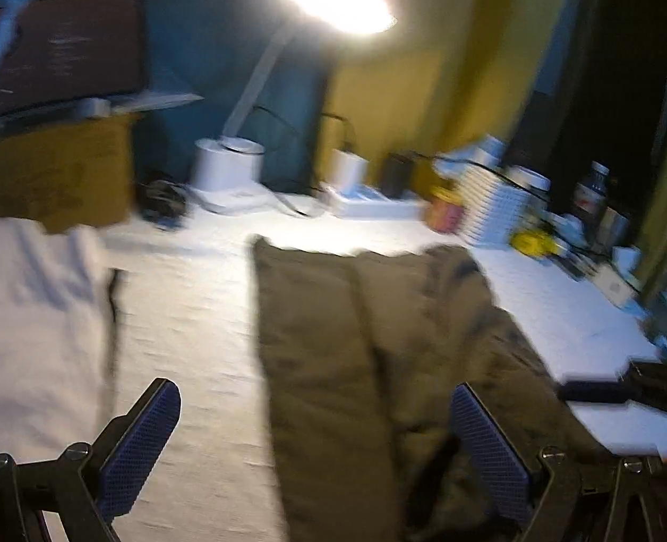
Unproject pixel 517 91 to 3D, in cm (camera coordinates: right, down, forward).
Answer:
(30.6, -30.0, 41.8)

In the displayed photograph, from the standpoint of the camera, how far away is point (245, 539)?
0.12m

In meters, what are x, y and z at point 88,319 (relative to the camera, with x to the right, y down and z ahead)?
(-0.173, 0.032, 0.182)

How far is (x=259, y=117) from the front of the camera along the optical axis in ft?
1.35

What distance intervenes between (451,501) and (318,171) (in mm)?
458

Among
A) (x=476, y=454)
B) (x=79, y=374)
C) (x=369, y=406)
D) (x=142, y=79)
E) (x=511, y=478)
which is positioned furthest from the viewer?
(x=142, y=79)

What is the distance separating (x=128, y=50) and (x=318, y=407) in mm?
387

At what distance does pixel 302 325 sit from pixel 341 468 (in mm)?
121

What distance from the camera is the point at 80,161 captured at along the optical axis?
0.769ft

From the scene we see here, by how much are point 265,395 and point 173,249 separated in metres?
0.18

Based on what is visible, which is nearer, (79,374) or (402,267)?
(79,374)

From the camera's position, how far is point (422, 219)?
0.54m

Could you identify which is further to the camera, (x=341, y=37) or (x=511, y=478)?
(x=341, y=37)

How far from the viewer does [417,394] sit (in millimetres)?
226

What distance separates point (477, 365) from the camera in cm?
24.6

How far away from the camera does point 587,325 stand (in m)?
0.39

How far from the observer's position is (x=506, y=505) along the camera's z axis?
59 millimetres
